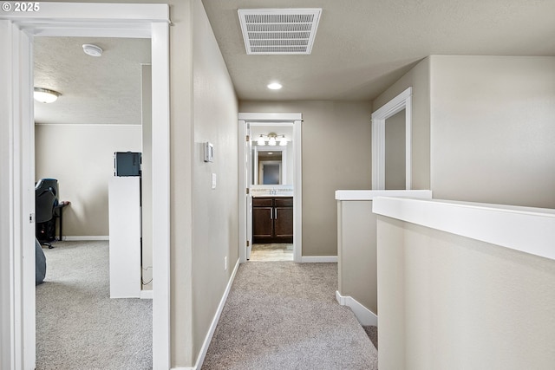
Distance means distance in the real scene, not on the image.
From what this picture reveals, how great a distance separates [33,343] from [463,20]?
11.0 feet

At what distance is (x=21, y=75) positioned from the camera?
1413 mm

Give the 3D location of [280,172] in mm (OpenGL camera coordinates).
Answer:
(62, 249, -5539)

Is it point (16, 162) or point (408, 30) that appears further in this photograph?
point (408, 30)

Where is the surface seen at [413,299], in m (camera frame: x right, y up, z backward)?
(0.57, -0.48, -1.13)

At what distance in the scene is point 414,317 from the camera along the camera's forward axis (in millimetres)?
1113

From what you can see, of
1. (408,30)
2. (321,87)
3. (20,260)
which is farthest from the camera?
(321,87)

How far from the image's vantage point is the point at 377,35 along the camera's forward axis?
6.81 ft

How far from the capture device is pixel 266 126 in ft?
17.0

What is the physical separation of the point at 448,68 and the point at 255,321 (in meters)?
2.76

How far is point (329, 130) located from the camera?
3844mm

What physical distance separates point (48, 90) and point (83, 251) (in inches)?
98.4

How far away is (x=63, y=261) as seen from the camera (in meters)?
3.85

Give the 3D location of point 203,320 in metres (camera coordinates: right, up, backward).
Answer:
(-0.46, -0.84, -1.67)

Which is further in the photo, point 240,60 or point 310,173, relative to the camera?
point 310,173

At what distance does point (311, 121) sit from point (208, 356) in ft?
10.0

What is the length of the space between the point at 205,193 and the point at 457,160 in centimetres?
223

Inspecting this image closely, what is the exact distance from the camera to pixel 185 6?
1.41m

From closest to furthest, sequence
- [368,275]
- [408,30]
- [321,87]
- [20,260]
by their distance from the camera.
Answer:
[20,260]
[408,30]
[368,275]
[321,87]

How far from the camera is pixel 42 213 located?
441cm

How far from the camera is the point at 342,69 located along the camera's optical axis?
8.96ft

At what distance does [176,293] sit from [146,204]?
1.47 meters

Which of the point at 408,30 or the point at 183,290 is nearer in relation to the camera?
the point at 183,290
